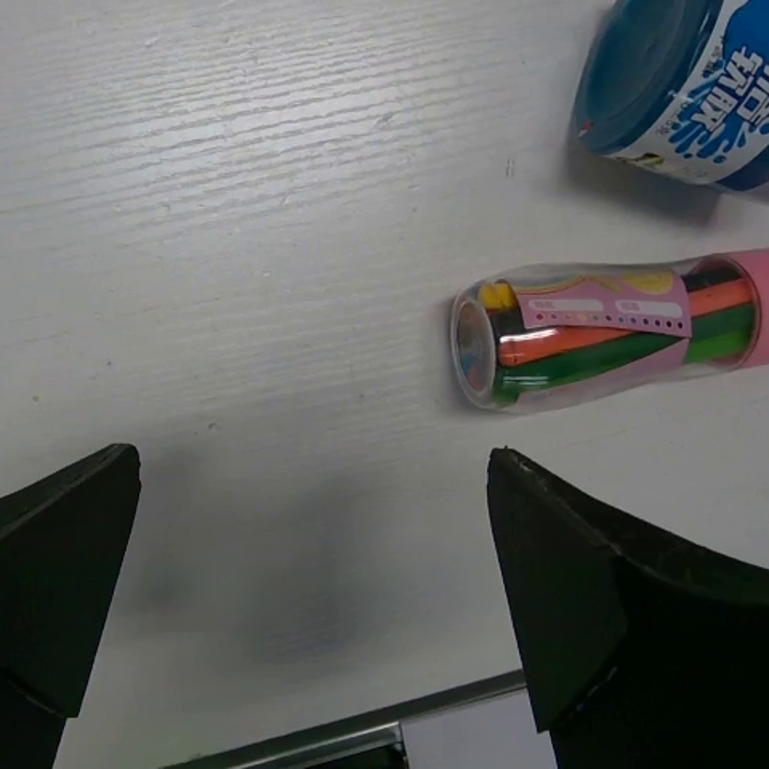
Is the blue-white label right of the gripper or left of it?
Right
How much does the wrist need to advance for the fingertips to be even with the blue-white label? A rough figure will do.
Approx. 9 cm
